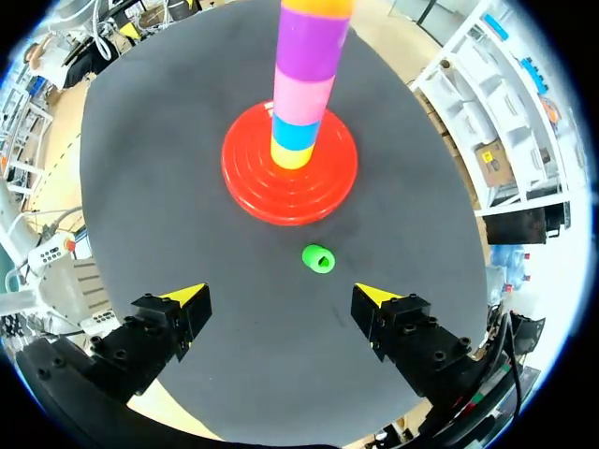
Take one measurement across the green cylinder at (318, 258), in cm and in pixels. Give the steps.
Actual size: about 2.4 cm
Endpoints: (310, 269), (326, 248)
Apparent size = sqrt((326 - 310)^2 + (269 - 248)^2) = 26 px
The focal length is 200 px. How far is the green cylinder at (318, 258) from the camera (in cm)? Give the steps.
Distance from the camera = focal length * actual size / apparent size = 200 * 2.4 / 26 = 18.5 cm
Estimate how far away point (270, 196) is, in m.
0.215
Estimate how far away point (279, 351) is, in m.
0.219
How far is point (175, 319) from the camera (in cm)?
6.3
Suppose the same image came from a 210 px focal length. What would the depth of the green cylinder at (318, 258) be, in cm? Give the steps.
Distance from the camera = focal length * actual size / apparent size = 210 * 2.4 / 26 = 19.4 cm
